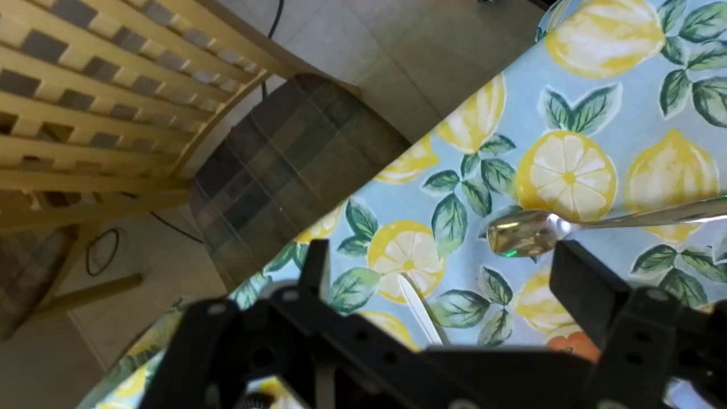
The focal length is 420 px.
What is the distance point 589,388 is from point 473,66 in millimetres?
1125

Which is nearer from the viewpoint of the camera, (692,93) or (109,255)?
(692,93)

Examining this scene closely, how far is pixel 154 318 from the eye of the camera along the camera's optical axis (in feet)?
5.248

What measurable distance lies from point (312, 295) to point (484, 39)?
111.7cm

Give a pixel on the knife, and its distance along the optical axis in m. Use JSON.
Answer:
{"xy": [421, 309], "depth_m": 0.384}

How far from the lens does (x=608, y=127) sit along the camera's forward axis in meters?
0.331

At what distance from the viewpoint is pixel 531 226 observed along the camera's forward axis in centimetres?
33.2

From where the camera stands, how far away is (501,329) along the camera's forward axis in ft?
1.201

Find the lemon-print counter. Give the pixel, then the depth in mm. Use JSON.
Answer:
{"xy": [409, 198], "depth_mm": 383}

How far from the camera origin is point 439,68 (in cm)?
112.5

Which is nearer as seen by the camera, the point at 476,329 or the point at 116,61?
the point at 476,329

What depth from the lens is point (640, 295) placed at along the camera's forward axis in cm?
11.8

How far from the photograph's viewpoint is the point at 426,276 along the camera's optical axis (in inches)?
15.00

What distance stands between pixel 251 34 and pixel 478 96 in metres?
0.399

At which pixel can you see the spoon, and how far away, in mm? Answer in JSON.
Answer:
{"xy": [521, 234], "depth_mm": 334}

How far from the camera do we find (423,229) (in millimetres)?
380

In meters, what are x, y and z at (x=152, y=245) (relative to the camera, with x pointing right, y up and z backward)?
(-0.799, -0.152, -1.567)

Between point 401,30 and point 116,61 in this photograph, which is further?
point 401,30

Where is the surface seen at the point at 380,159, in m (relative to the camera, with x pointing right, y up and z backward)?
(0.025, 0.077, -0.702)

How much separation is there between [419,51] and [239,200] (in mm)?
656
